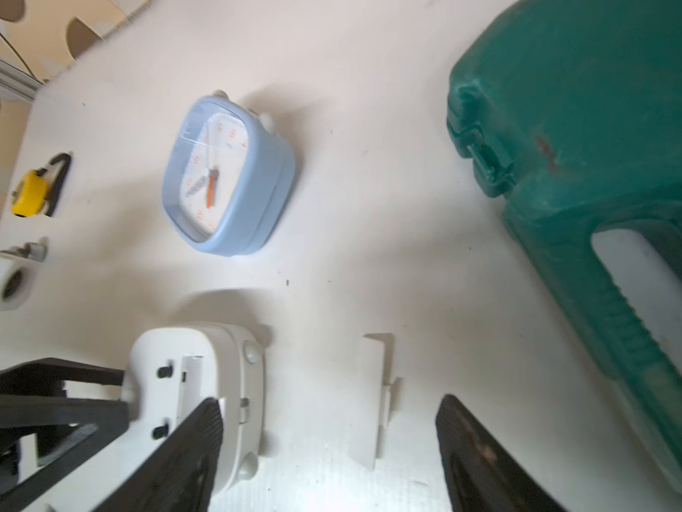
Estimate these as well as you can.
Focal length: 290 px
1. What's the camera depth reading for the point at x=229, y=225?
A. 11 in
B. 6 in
B
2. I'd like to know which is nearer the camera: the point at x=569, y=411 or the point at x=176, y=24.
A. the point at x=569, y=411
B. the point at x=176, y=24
A
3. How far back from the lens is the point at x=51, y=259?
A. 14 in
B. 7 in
A
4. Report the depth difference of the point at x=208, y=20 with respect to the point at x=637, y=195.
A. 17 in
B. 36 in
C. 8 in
C
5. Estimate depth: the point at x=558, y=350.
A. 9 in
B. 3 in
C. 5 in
C
